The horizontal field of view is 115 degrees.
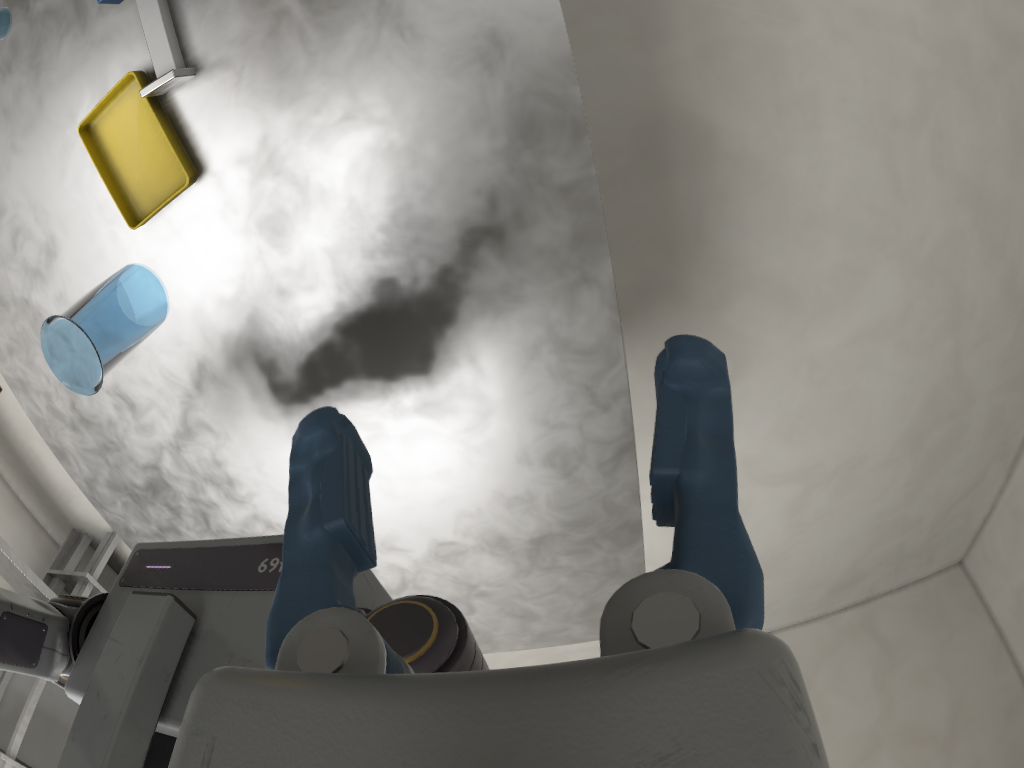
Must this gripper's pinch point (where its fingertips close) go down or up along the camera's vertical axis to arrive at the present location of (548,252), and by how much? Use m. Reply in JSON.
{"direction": "up", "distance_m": 0.136}

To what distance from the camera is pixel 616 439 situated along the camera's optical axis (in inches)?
24.72

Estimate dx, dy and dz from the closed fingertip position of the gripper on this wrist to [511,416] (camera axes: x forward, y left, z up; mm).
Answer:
(484, -2, -33)

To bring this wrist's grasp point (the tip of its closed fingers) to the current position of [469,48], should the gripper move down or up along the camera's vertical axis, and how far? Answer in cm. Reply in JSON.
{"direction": "up", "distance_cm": 30.3}

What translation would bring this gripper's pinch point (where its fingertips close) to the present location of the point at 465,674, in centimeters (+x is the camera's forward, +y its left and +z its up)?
(-7.6, 0.3, -2.5)

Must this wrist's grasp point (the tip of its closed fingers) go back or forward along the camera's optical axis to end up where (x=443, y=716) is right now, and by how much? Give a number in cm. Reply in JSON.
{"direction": "back", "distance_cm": 8.1}

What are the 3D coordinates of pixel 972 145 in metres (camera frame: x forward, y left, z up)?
(1.070, -1.550, 0.803)

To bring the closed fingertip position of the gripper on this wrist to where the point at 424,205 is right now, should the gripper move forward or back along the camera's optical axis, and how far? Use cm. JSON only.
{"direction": "forward", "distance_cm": 34.2}

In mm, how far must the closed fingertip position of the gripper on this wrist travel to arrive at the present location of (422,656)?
240

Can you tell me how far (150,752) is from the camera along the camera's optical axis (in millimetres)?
261

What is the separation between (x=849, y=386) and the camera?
161.3 centimetres

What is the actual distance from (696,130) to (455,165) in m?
1.006

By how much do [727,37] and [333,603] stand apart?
143.8cm

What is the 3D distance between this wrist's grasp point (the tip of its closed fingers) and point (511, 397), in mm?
468

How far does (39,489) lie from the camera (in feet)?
6.595

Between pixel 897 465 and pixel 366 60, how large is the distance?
251.1cm

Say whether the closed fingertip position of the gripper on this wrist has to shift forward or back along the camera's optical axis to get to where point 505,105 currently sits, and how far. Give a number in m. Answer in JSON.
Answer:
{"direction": "forward", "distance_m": 0.289}

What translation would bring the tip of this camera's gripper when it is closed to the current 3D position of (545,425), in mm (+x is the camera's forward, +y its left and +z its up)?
(492, -43, -45)

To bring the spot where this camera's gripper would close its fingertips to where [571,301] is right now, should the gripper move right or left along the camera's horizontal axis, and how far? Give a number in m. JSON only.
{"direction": "right", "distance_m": 0.064}

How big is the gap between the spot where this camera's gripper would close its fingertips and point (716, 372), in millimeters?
51
